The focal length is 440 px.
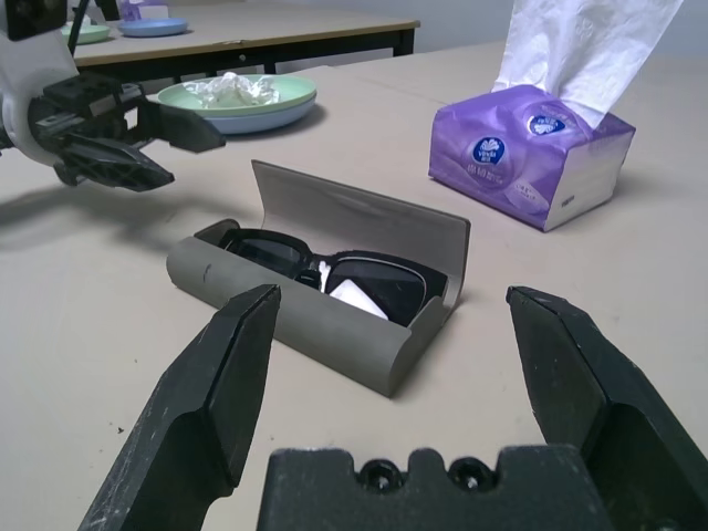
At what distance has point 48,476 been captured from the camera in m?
0.160

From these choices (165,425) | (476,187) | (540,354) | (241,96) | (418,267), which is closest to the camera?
(165,425)

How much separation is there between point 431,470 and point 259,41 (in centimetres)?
121.8

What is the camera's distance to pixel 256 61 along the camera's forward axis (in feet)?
3.696

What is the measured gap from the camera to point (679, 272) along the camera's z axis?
0.267 meters

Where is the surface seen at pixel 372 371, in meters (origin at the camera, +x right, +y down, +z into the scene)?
(0.010, 0.046, 0.191)

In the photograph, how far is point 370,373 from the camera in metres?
0.192

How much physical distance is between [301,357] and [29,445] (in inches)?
4.53

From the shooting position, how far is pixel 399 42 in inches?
52.93

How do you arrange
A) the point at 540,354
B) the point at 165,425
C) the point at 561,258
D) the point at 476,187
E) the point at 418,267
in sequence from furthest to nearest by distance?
the point at 476,187, the point at 561,258, the point at 418,267, the point at 540,354, the point at 165,425

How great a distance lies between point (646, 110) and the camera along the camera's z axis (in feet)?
1.834

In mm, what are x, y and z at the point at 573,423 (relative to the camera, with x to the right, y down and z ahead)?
(45, 32, 88)

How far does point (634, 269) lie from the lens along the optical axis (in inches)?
10.63

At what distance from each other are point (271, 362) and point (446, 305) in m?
0.096

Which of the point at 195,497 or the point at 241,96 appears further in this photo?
the point at 241,96

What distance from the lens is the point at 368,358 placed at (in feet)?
0.627

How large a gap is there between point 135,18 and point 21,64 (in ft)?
3.879

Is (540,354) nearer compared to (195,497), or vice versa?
(195,497)

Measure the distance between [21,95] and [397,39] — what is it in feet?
4.165

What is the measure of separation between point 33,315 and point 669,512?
0.279 meters

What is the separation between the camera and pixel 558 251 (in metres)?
0.288

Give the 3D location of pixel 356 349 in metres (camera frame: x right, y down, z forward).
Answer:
(0.003, 0.037, 0.194)

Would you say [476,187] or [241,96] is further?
[241,96]
